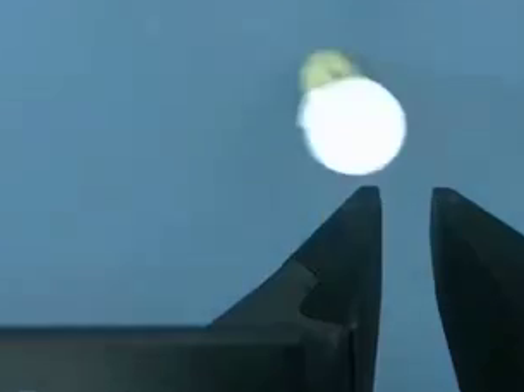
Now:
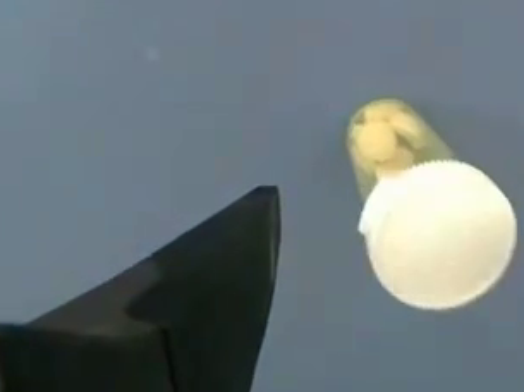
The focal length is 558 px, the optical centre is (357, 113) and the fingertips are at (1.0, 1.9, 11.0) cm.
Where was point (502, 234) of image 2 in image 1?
[393, 127]
